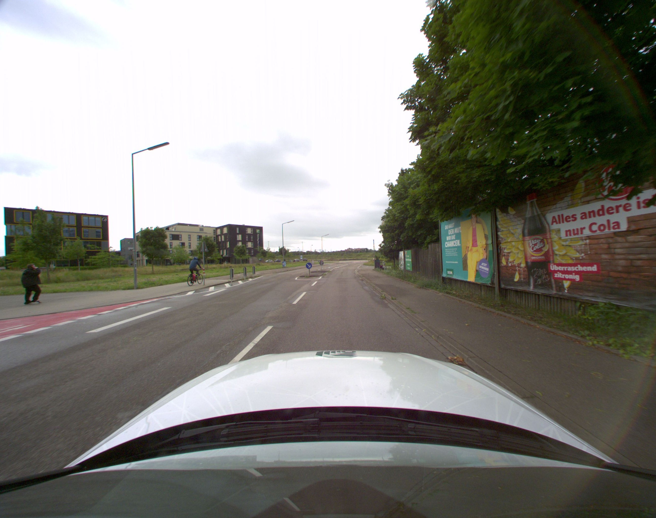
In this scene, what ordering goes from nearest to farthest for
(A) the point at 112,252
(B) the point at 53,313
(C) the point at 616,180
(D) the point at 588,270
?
(C) the point at 616,180, (D) the point at 588,270, (B) the point at 53,313, (A) the point at 112,252

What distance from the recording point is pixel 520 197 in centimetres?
595

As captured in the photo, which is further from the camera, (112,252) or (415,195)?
(112,252)

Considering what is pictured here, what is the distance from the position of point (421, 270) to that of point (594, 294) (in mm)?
10344

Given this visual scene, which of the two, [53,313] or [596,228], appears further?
[53,313]

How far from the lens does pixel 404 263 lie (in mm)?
20613

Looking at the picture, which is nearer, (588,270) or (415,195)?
(588,270)

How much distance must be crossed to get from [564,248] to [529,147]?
4.01 m

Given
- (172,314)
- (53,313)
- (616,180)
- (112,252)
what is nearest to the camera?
(616,180)

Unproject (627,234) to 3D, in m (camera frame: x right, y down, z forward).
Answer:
(4.65, -0.36, 3.87)

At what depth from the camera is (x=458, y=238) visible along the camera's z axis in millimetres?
9203

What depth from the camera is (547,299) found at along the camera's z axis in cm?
552

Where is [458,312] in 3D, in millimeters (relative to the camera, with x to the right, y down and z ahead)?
(3183, 1374, 6202)

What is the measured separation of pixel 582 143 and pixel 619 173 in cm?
145

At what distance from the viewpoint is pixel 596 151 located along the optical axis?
2.32m

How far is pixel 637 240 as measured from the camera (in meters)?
3.74

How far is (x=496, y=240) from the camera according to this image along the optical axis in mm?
6864

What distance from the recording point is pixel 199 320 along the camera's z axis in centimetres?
669

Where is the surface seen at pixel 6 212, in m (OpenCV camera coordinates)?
(-77.82, -10.75, 58.66)

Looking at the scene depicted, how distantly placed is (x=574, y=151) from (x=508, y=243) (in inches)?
181

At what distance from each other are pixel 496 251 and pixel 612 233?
112 inches

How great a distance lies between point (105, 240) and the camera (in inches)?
2812

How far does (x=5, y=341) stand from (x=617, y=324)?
11.9 m
